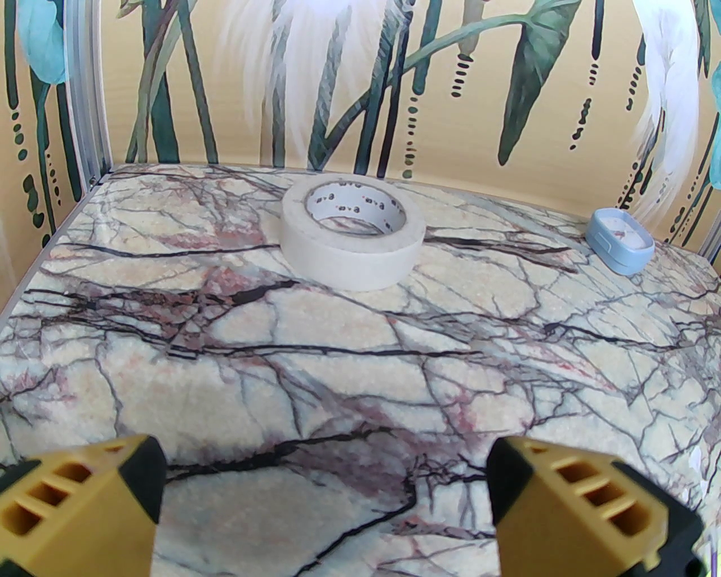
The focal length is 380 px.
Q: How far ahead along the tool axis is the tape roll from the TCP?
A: About 7.0 inches.
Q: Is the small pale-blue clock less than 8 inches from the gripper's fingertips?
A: Nope
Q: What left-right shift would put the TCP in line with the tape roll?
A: 1.2 inches right.
